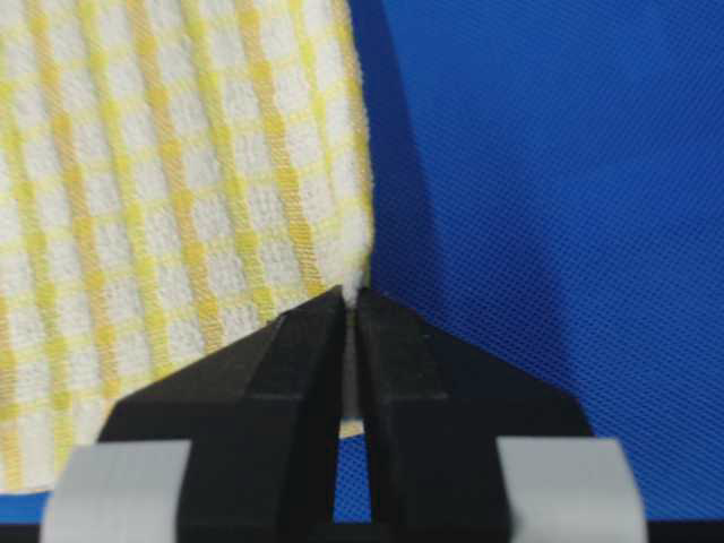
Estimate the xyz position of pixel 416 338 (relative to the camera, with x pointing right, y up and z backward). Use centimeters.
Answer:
(0.9, -0.9, -11.4)

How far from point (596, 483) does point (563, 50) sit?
0.130m

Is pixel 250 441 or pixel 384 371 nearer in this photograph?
pixel 250 441

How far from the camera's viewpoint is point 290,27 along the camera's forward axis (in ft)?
0.587

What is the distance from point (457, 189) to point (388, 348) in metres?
0.079

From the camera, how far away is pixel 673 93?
0.175 m

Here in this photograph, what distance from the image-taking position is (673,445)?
168 mm

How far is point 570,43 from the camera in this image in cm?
17.9

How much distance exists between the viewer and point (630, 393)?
0.170 m

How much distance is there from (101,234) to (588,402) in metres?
0.123

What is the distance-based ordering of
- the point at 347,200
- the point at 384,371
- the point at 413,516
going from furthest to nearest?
the point at 347,200 → the point at 384,371 → the point at 413,516

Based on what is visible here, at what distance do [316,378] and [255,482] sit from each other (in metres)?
0.022

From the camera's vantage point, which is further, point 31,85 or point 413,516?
point 31,85

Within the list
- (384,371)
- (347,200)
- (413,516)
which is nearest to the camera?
(413,516)

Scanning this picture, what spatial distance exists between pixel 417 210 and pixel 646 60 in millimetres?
65

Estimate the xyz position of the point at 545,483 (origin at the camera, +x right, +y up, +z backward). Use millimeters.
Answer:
(20, -21, -78)

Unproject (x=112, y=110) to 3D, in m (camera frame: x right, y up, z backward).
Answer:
(-0.061, 0.043, -0.183)

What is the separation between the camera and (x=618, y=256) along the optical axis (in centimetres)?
17.4

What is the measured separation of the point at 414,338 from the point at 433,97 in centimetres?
8.7

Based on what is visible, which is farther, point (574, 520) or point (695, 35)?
point (695, 35)

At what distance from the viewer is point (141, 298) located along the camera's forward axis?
6.97 inches

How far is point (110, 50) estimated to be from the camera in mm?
184

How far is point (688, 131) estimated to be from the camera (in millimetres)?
174
